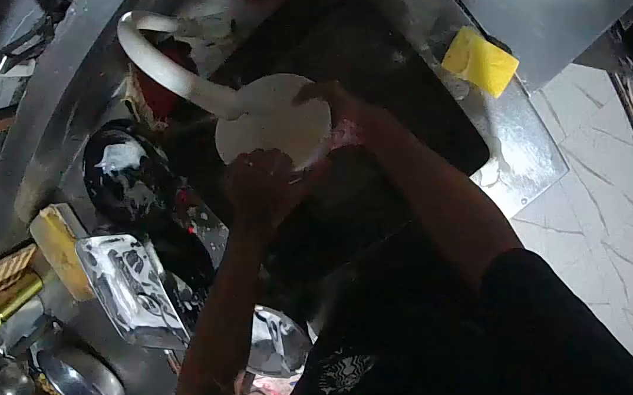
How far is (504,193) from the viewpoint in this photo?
1.827 ft

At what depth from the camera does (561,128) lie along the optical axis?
1.259 meters

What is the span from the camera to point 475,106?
0.504 m

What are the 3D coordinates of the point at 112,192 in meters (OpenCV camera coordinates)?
(-0.407, -0.001, 0.646)

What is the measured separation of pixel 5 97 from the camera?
0.390m

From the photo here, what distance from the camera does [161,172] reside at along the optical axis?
648 millimetres

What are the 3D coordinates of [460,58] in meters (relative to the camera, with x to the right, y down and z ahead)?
(0.204, -0.192, 0.456)

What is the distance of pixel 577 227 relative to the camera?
1.431m

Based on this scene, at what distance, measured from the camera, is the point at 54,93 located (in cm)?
45.2

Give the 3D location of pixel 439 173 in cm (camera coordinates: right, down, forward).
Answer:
(15.6, -2.9, 44.3)

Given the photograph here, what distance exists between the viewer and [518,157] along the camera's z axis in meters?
0.524

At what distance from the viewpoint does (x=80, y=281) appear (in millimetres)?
796
